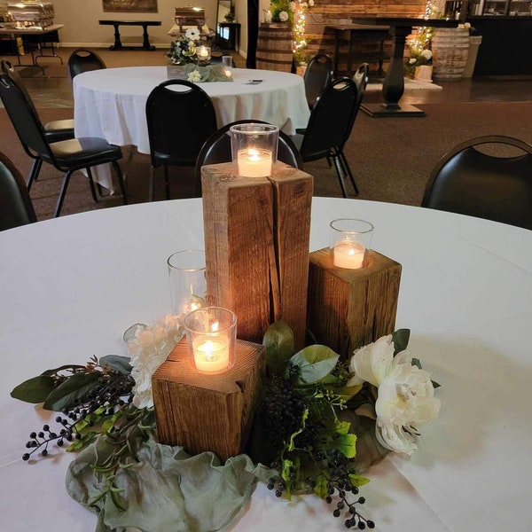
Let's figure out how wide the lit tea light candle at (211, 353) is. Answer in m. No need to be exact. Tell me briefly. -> The lit tea light candle at (211, 353) measures 0.04 m across.
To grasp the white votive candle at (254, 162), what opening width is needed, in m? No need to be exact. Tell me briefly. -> To fit around the white votive candle at (254, 162), the fingers should spread 0.04 m.
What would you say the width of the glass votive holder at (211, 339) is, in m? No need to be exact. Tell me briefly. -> To grasp the glass votive holder at (211, 339), the gripper must open about 0.05 m.
